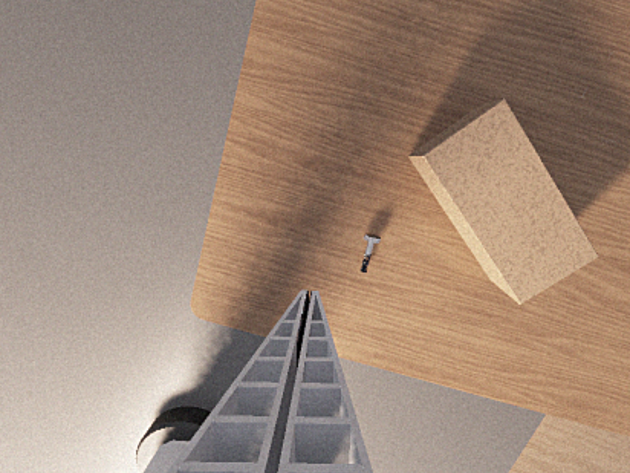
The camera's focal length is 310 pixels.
Where does the bolt sit laterally compared with the fingertips in mm?
Answer:
right: 39
Where does the box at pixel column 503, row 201 sit laterally compared with the fingertips in mm?
Answer:
right: 126
Where does the spot at pixel column 196, row 182 sit laterally compared with the fingertips in mm?
Answer:
left: 107
Where does the spot at pixel column 14, row 124 sit laterally compared with the fingertips in mm?
Answer:
left: 255
Where does the spot at pixel column 246, row 150 sit laterally compared with the fingertips in mm?
Answer:
left: 62
What is the depth gap between the gripper fingertips and the bolt, along the approach direction only in mm? Digits only.
Answer:
124
Tell me the distance from the viewpoint to the box. I need it in mm. Digits only.
Answer:
211
find the forward offset of the spot at pixel column 246, row 150 from the fingertips along the tool axis
I need it in mm. Digits only.
Answer:
139
